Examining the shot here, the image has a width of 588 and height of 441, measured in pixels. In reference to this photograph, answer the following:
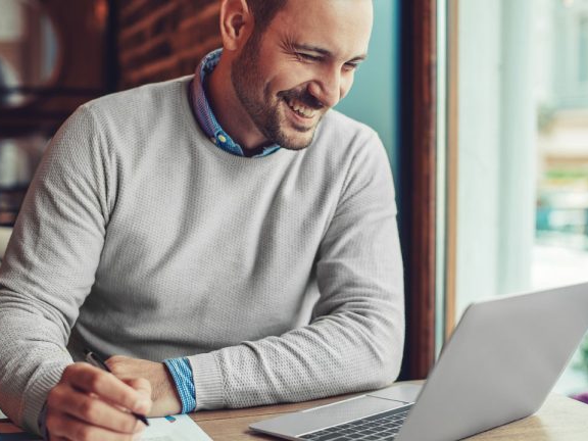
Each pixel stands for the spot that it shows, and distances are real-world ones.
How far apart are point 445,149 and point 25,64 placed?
2.90 meters

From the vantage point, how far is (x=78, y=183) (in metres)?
1.32

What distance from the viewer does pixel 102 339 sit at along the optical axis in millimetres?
1461

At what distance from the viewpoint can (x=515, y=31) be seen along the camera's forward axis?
216 centimetres

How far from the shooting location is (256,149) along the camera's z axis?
1514 millimetres

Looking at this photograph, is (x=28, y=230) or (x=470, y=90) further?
(x=470, y=90)

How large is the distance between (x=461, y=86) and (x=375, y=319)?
0.94 metres

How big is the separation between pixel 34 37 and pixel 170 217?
3246 millimetres

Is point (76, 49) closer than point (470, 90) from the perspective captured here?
No

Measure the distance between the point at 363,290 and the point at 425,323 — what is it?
772mm

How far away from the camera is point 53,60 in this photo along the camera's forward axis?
4.35 metres

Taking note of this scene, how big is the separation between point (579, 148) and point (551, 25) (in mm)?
589

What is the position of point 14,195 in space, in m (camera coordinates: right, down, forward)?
(-1.48, -0.13, 4.29)

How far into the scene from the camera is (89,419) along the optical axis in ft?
2.93

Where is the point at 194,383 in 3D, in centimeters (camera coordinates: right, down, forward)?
(-14, 22, 111)

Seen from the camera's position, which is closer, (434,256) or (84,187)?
(84,187)

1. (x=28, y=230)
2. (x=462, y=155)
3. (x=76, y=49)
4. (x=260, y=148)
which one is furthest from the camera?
(x=76, y=49)

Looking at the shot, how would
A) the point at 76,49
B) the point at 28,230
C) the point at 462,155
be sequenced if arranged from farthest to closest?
1. the point at 76,49
2. the point at 462,155
3. the point at 28,230

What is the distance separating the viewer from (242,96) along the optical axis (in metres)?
1.46

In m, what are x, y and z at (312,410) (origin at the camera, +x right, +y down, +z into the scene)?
(0.03, 0.26, 1.13)

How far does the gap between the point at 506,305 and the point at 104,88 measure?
12.6 ft

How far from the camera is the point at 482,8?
2.12 m

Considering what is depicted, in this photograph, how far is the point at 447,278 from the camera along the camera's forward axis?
2.10 m
